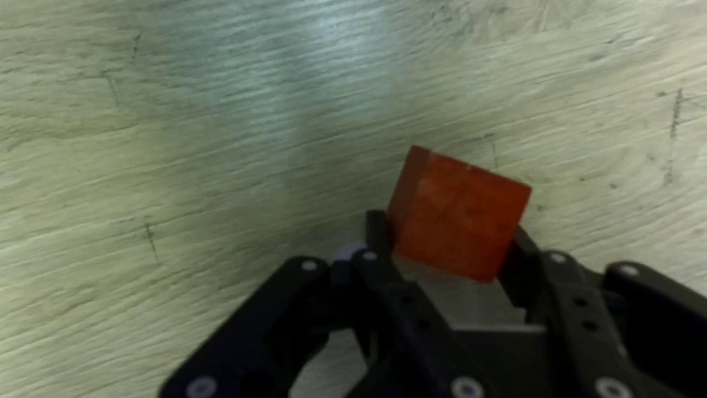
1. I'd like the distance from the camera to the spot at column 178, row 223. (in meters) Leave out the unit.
0.175
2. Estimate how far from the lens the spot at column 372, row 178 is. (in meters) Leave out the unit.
0.179
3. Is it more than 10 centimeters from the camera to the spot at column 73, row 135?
Yes
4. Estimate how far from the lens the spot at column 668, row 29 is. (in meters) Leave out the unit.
0.182
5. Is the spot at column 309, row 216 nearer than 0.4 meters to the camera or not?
Yes
